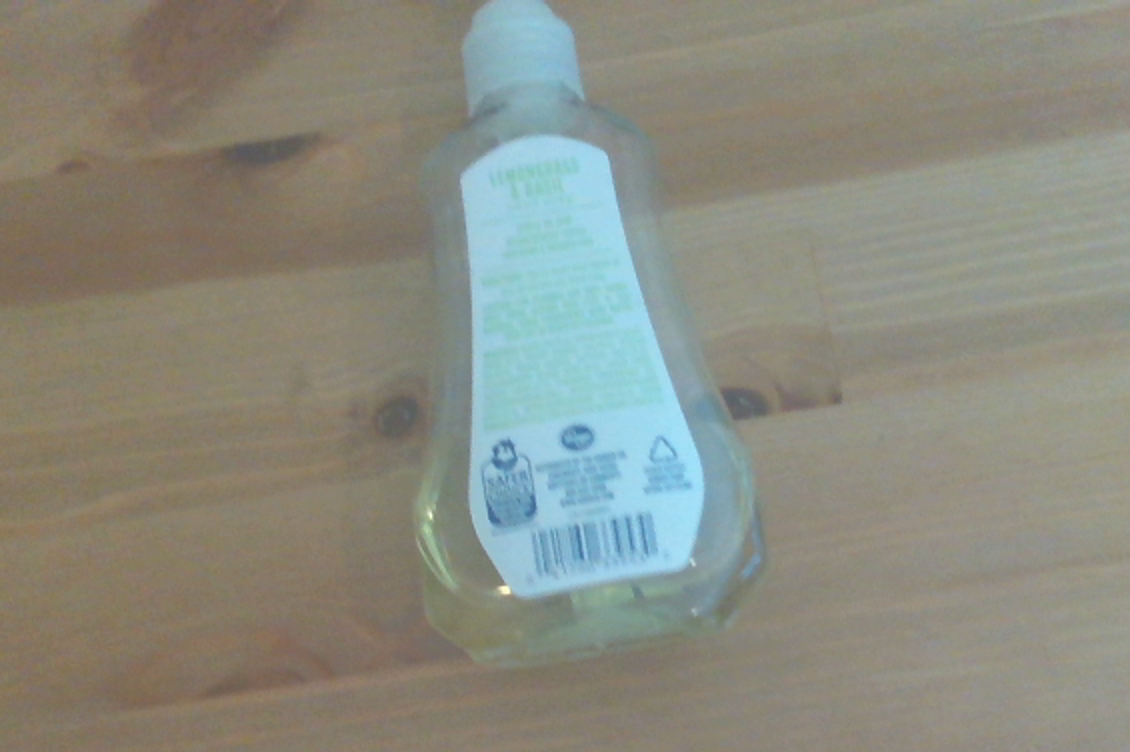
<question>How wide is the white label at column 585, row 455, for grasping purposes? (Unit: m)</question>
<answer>approximately 0.041 m</answer>
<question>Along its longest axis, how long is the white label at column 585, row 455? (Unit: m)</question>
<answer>approximately 0.106 m</answer>
